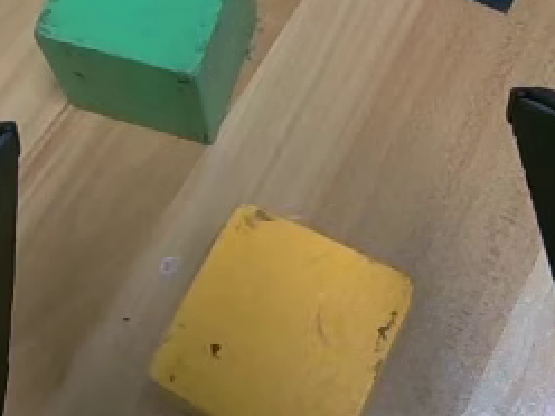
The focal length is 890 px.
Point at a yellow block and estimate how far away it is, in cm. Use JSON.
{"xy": [287, 329], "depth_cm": 16.8}
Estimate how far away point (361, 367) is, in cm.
16.3
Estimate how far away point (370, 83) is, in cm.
22.6
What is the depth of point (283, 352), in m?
0.17
